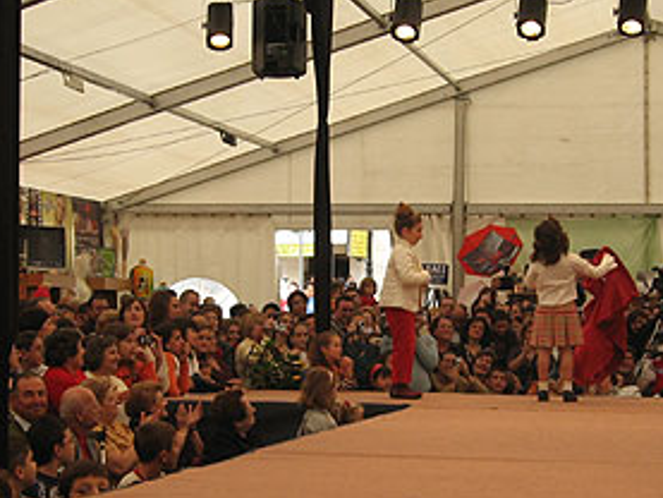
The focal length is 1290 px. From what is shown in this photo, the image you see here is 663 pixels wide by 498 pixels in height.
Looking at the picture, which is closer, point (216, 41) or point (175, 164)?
point (216, 41)

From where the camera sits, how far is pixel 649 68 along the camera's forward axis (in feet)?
59.5

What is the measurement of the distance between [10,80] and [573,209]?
48.2 ft

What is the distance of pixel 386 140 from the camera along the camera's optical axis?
1899cm

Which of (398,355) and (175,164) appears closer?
(398,355)

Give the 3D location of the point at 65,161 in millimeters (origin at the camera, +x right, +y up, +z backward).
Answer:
(-3368, 1105, -16486)

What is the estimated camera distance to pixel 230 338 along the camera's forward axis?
35.4 ft

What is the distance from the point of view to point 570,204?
1830 centimetres

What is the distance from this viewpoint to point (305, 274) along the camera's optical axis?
19.1m

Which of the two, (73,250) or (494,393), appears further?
(73,250)

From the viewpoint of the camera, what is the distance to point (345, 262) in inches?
734

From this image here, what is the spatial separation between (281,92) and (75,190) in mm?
3285

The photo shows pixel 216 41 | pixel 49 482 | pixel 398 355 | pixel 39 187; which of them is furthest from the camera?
pixel 39 187

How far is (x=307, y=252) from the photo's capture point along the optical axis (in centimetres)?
1934

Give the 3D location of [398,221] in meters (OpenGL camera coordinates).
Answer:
(0.39, 0.16, -7.62)

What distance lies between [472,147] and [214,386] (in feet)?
32.8

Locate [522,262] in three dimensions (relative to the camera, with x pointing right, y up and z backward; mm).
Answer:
(2638, -183, -17802)

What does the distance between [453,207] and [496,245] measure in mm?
3076

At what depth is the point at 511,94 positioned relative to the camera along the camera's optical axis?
1872 centimetres

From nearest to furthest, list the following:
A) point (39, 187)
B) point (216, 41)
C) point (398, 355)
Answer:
point (398, 355) < point (216, 41) < point (39, 187)

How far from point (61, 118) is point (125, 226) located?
14.6 ft

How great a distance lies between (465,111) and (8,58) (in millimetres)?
14936

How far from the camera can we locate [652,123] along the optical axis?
59.4 feet
